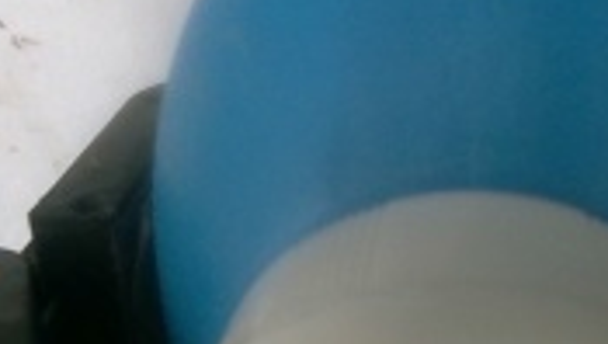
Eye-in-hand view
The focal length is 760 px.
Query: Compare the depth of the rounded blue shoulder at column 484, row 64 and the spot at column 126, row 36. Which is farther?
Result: spot at column 126, row 36
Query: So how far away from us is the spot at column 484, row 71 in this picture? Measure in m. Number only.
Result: 0.067
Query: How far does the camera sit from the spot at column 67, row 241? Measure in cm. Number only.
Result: 7.7
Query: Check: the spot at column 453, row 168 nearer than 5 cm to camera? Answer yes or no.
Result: no
